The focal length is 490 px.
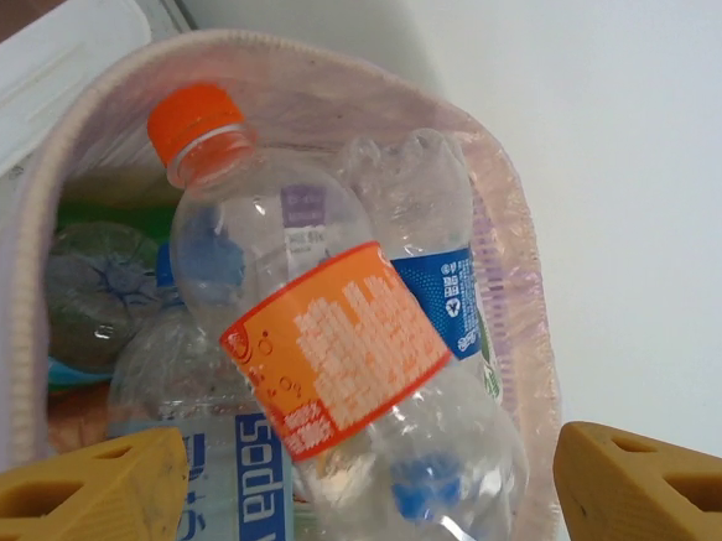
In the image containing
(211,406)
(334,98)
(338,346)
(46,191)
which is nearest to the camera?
(46,191)

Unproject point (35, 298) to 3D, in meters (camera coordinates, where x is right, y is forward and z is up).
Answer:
(-0.068, 0.100, -0.006)

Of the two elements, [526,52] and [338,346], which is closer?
[338,346]

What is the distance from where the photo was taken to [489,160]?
0.256 m

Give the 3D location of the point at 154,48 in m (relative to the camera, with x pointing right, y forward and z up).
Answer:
(-0.051, 0.119, 0.055)

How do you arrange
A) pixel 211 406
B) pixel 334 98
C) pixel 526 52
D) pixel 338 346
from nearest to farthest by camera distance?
pixel 338 346, pixel 211 406, pixel 334 98, pixel 526 52

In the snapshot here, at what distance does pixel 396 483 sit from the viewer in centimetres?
13.2

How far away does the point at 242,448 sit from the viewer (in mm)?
151

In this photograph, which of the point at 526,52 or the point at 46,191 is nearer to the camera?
the point at 46,191

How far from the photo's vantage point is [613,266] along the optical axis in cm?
43.9

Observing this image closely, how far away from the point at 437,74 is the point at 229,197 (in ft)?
1.089

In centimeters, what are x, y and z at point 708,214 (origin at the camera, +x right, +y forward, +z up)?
(26.9, 37.4, 4.3)

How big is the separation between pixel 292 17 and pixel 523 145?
243mm

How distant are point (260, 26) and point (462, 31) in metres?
0.207

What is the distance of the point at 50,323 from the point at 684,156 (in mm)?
413

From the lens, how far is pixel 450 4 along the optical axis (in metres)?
0.377

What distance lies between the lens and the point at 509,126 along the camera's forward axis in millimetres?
411

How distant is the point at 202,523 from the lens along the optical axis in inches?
5.56

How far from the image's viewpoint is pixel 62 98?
11.80 inches

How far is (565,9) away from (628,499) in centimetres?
36.5

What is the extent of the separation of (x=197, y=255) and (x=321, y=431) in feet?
0.196

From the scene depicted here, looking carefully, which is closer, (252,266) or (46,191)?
(46,191)

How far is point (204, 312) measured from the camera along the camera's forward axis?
137 millimetres
